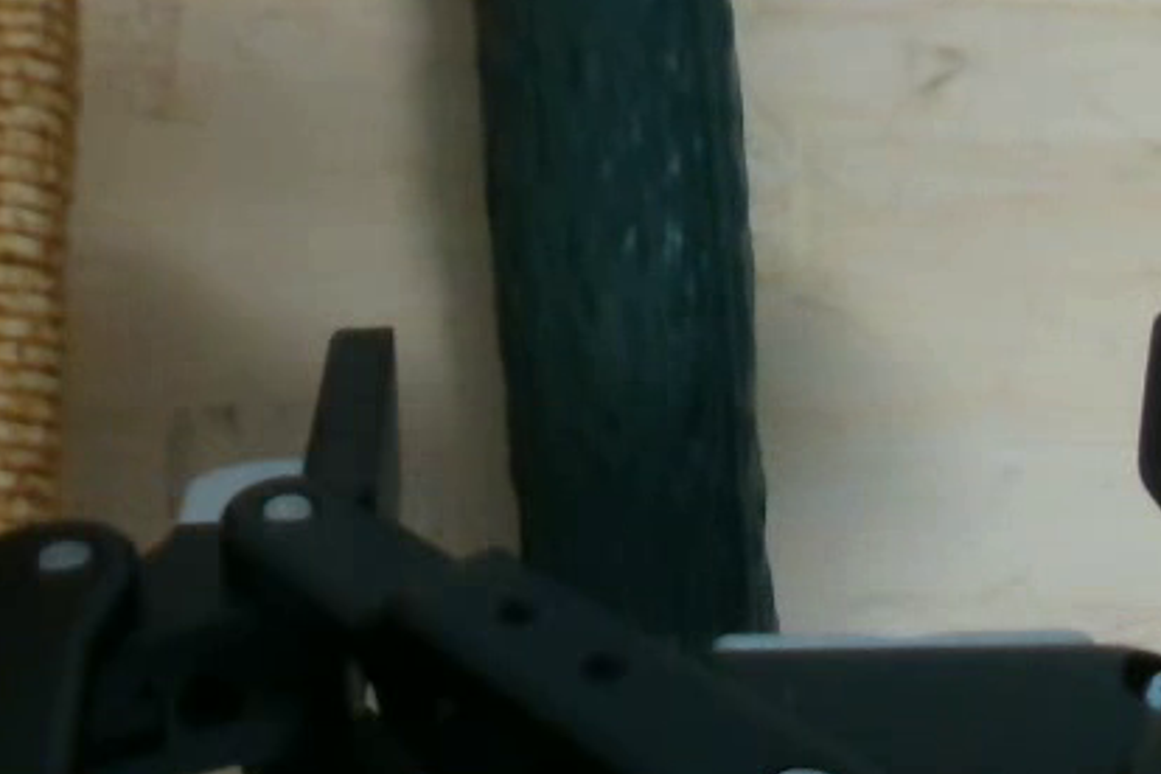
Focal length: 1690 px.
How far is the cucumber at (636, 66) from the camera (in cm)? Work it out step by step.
Real span ≈ 3.6 cm
Opposite edges: (479, 83), (733, 56)
Span in pixels = √((733 - 479)² + (83 - 56)²) = 255 px
Depth = focal length × real span / span in pixels = 1690 × 3.6 / 255 = 23.9 cm
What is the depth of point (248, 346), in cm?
25.9
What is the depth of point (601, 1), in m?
0.234
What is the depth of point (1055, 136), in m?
0.275
